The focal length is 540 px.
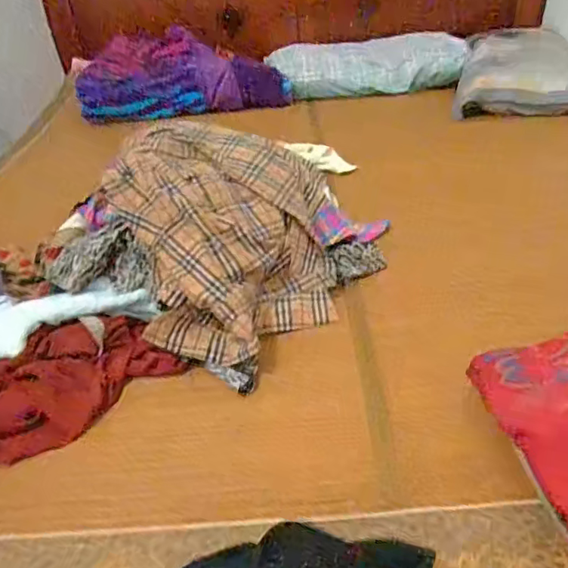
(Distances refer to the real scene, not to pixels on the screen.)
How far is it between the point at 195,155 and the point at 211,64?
1.018 metres

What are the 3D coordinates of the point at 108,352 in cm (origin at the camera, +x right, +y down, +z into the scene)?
(-24.4, 9.5, 74.9)

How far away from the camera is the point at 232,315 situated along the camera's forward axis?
0.685 m

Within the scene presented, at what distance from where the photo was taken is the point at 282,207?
0.842m

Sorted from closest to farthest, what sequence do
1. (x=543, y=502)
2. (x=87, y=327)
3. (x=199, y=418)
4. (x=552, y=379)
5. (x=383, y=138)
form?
1. (x=543, y=502)
2. (x=552, y=379)
3. (x=199, y=418)
4. (x=87, y=327)
5. (x=383, y=138)

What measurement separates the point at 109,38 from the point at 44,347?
1.352 meters

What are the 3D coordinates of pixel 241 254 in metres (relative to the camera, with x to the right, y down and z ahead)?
(-0.060, -0.042, 0.755)

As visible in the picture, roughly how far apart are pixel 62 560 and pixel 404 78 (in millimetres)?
1709

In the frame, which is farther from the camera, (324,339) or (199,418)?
(324,339)

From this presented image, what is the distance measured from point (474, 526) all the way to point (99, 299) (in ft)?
1.866

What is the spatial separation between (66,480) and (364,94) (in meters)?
1.564

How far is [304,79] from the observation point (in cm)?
177.5

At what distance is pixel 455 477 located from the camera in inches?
23.05

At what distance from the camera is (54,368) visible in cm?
72.2

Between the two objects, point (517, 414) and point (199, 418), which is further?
point (199, 418)

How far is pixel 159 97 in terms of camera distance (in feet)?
5.792

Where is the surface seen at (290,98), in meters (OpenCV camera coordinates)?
(0.021, -0.608, 1.768)

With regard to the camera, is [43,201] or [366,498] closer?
[366,498]

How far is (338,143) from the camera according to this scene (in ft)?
5.325

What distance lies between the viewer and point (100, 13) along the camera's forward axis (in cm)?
178.3

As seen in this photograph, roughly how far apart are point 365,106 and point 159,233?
1.238m

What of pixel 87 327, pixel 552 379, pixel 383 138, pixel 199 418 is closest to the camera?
pixel 552 379

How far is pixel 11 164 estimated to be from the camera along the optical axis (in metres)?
1.612
